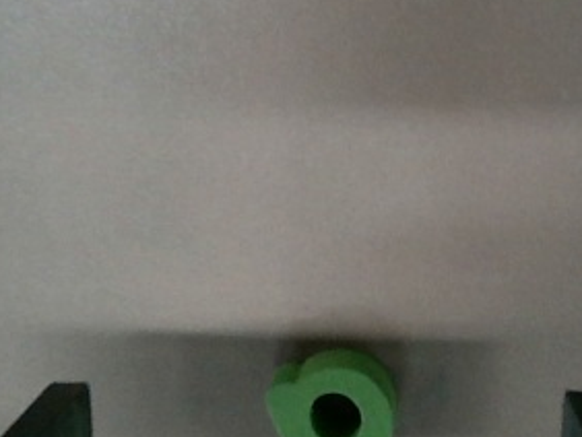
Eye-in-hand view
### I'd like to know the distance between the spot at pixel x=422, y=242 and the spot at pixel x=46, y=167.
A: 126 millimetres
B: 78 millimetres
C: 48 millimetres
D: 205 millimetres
B

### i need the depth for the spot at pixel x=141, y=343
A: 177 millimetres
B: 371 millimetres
A

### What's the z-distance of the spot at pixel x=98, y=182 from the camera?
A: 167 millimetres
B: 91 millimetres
A

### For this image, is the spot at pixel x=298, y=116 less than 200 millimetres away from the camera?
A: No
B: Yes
B

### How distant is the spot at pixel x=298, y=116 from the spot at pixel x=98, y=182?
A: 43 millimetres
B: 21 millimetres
A

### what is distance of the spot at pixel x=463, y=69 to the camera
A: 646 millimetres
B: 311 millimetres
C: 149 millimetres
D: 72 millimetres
C

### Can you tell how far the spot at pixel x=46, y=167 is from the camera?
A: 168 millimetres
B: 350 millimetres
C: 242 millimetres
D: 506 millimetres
A

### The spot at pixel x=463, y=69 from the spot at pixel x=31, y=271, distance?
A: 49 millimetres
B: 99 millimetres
B

